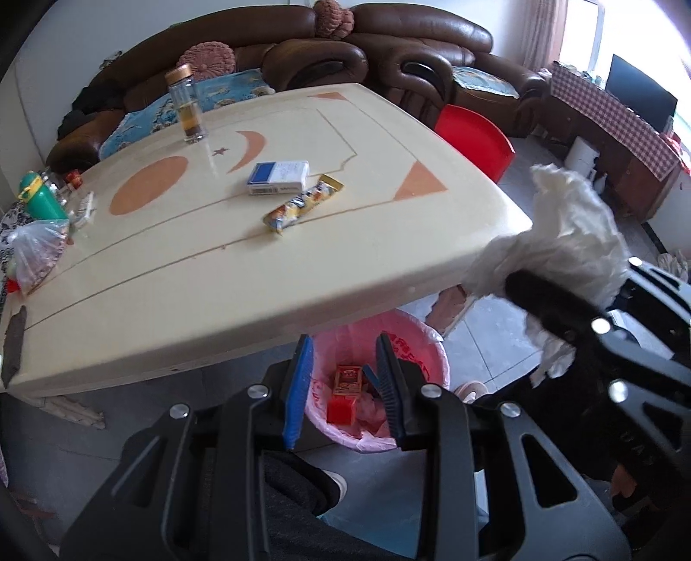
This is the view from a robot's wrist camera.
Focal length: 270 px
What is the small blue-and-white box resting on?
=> The blue-and-white box is on the table.
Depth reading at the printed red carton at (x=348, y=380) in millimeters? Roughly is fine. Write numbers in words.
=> Five hundred seventy-two millimetres
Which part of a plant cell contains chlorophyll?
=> The chloroplasts
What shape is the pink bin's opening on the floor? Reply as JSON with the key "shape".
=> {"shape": "round"}
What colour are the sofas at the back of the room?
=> Dark brown
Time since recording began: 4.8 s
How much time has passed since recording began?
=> 4.8 s have passed since recording began.
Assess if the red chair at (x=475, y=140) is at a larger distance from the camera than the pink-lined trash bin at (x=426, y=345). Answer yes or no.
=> Yes
